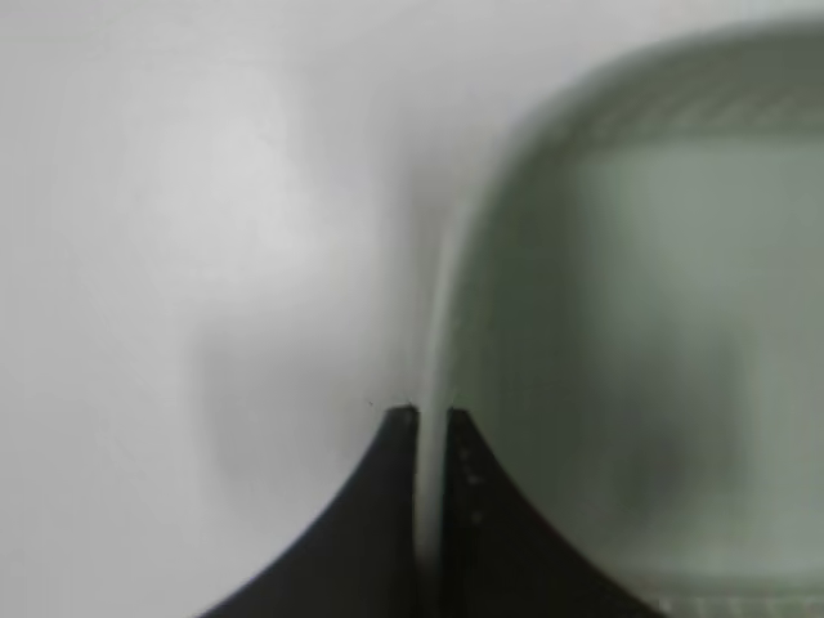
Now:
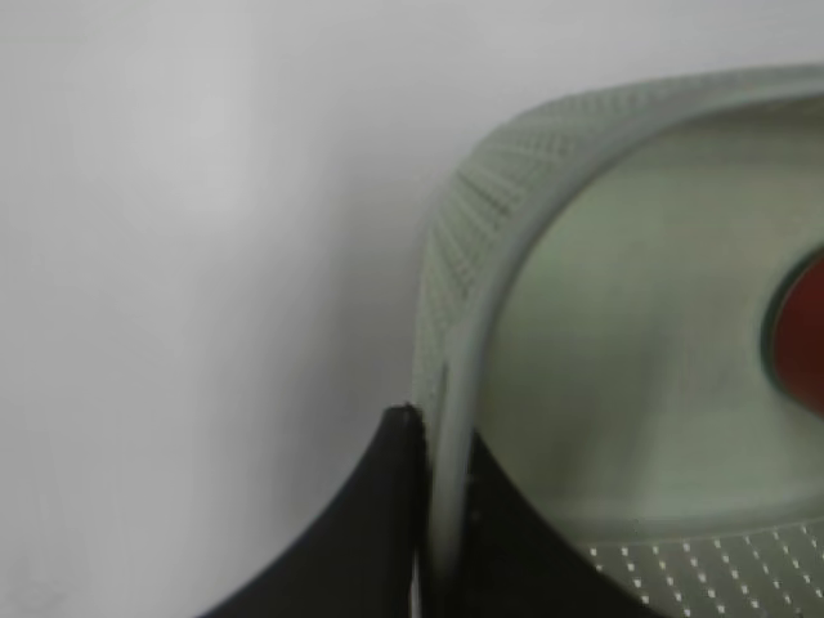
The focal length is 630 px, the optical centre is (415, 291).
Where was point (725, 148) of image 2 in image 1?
out of view
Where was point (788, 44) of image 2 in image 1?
out of view
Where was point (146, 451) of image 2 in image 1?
out of view
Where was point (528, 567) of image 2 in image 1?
on the gripper
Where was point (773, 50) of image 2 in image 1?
out of view
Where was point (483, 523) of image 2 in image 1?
on the gripper
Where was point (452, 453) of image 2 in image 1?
on the gripper
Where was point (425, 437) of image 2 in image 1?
on the gripper
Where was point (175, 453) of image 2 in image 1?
out of view
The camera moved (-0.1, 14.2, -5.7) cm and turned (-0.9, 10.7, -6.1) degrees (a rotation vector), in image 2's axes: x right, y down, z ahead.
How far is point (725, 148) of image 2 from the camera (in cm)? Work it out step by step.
In image 1: out of view, so can't triangulate
Depth by eye ≈ 18.8 cm
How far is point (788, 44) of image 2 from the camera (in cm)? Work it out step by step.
In image 1: out of view, so can't triangulate
Depth by eye ≈ 26.3 cm
